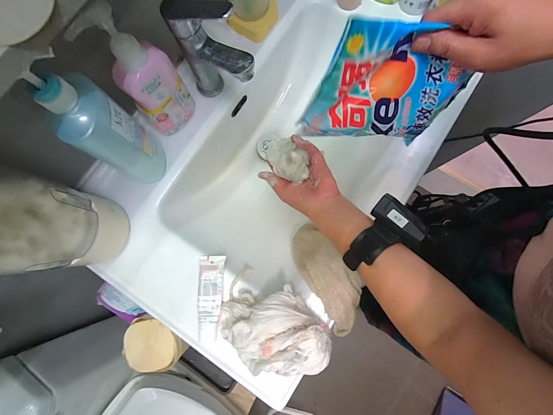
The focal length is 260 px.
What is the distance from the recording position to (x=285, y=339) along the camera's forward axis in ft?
1.233

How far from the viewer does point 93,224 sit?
0.385 metres

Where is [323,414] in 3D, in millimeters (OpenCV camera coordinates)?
(220, 962, 1215)

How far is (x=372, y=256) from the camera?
1.082 feet

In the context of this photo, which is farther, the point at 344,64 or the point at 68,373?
the point at 68,373

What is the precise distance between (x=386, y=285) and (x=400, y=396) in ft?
4.223

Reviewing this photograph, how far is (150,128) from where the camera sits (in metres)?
0.494

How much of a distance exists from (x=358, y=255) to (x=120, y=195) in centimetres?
42.3

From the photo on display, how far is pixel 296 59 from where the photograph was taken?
0.606m

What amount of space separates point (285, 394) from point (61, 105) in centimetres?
49.1

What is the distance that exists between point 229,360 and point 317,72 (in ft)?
2.088

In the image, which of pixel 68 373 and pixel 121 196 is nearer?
pixel 121 196

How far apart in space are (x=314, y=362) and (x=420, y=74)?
1.257 feet

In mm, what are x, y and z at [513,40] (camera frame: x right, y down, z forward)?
(201, -141, 221)

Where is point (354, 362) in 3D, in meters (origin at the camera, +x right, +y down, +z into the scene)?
(0.387, 0.769, 1.296)

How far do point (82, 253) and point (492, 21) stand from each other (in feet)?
1.746

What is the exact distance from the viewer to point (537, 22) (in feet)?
0.700

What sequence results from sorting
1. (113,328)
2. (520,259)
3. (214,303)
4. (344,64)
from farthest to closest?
(113,328) → (214,303) → (520,259) → (344,64)

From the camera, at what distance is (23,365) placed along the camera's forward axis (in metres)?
0.527

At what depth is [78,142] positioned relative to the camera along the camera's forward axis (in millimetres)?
306

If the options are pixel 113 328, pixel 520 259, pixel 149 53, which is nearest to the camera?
pixel 520 259

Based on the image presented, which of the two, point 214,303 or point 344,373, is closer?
point 214,303

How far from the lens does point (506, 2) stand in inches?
8.30
